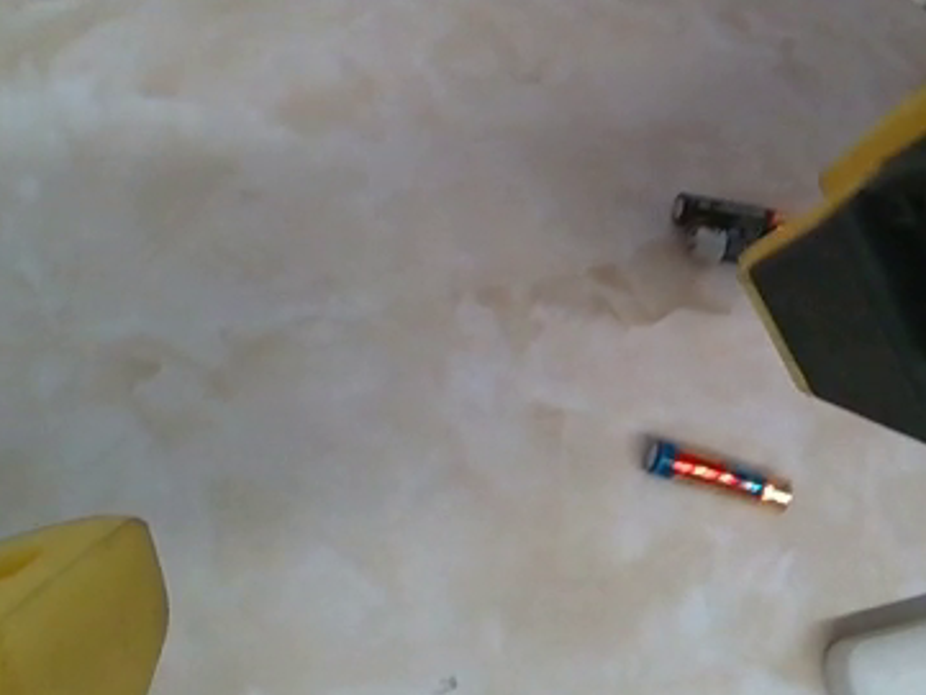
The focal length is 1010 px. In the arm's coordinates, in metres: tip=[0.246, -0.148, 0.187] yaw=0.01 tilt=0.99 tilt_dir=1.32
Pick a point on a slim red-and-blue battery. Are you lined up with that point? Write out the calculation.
Slim red-and-blue battery: at (716, 470)
Where the gripper would land if lowered straight down: (332, 665)
Gap right in the image ≈ 0.098 m
Gap up in the image ≈ 0.052 m
Image right, in the arm's axes = (cos(yaw), sin(yaw)) = (cos(0.01), sin(0.01)) = (1.000, 0.010)
Image up, in the arm's axes = (-sin(yaw), cos(yaw)) = (-0.010, 1.000)
Move = gap right · image right + gap up · image up = 0.098 · (1.000, 0.010) + 0.052 · (-0.010, 1.000) = (0.097, 0.053) m
New position = tip + move = (0.246, -0.148) + (0.097, 0.053) = (0.343, -0.095) m
Distance to move = √(0.097² + 0.053²) = 0.111 m
Lined up (within 0.02 m)? 0.111 ≥ 0.02, so no
